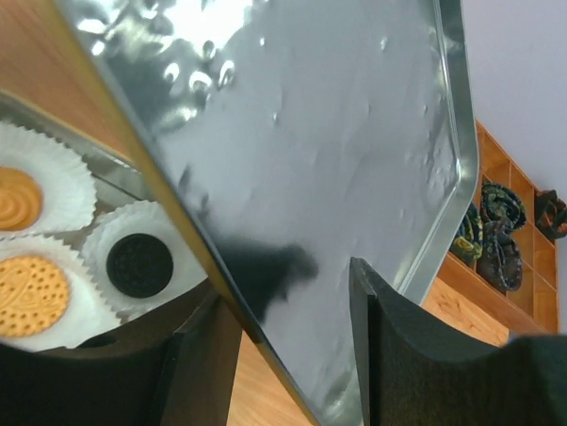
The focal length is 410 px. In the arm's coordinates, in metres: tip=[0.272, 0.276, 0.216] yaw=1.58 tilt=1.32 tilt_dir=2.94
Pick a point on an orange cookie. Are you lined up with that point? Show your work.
Orange cookie: at (22, 293)
Spot straight below the gripper: (297, 268)
Offset right in the picture ≈ -0.073 m
Offset up in the picture ≈ 0.008 m (as if seen from straight overhead; perspective puts the point's pixel below the landing spot)
Picture right, in the arm's axes = (cos(yaw), sin(yaw)) = (cos(1.58), sin(1.58)) = (-0.009, 1.000)
Picture up, in the arm's axes = (-sin(yaw), cos(yaw)) = (-1.000, -0.009)
Move = offset right × picture right + offset up × picture up = -0.073 × (-0.009, 1.000) + 0.008 × (-1.000, -0.009) = (-0.007, -0.073) m
New position = tip + move = (0.272, 0.276) + (-0.007, -0.073) = (0.265, 0.203) m
Length of the move = √((-0.007)² + (-0.073)²) = 0.073 m
Lined up (within 0.02 m)? 0.073 ≥ 0.02, so no
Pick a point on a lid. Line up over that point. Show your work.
Lid: at (288, 116)
Spot straight below the gripper: (297, 268)
Offset right in the picture ≈ -0.026 m
Offset up in the picture ≈ 0.038 m
Picture right, in the arm's axes = (cos(yaw), sin(yaw)) = (cos(1.58), sin(1.58)) = (-0.009, 1.000)
Picture up, in the arm's axes = (-sin(yaw), cos(yaw)) = (-1.000, -0.009)
Move = offset right × picture right + offset up × picture up = -0.026 × (-0.009, 1.000) + 0.038 × (-1.000, -0.009) = (-0.038, -0.026) m
New position = tip + move = (0.272, 0.276) + (-0.038, -0.026) = (0.234, 0.250) m
Length of the move = √((-0.038)² + (-0.026)²) = 0.046 m
Already lined up (within 0.02 m)? 0.046 ≥ 0.02, so no
